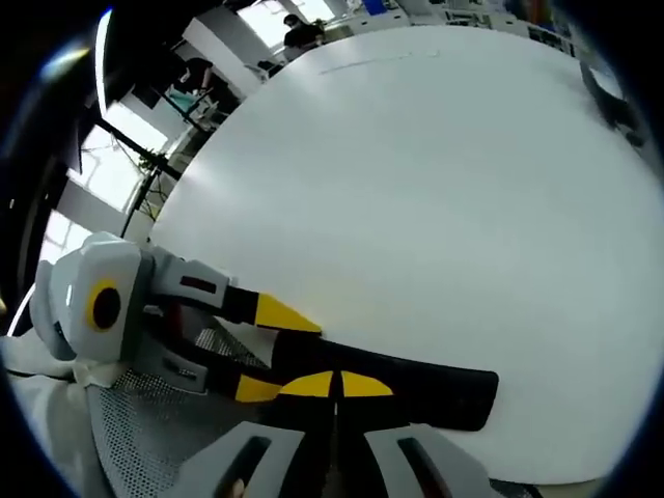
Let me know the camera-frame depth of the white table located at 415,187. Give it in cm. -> about 16.0 cm
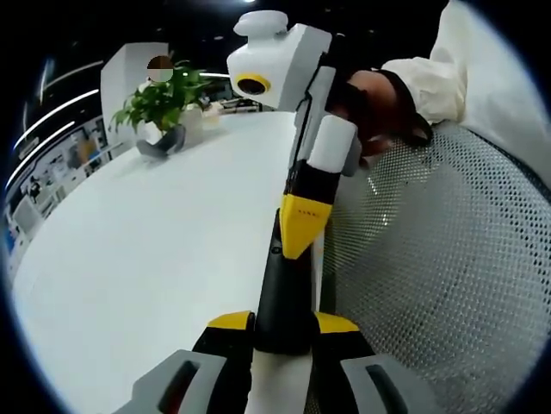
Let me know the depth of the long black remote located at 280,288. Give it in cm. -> about 12.0 cm
